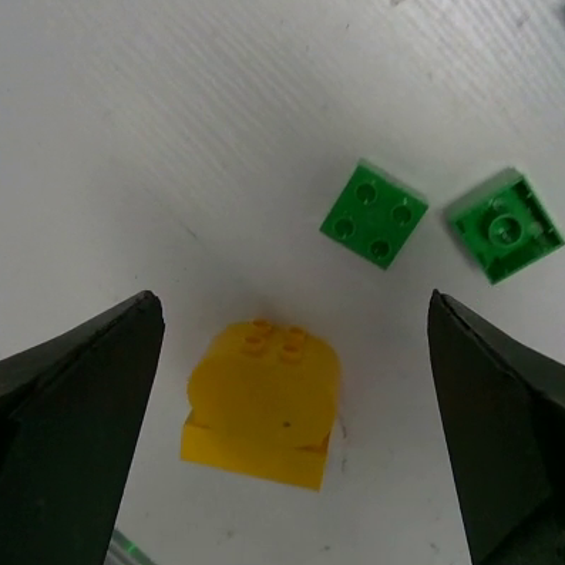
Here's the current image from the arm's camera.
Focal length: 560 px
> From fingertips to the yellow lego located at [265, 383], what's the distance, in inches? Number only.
3.6
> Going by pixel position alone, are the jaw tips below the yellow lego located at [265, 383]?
no
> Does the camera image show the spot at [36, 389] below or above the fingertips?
below
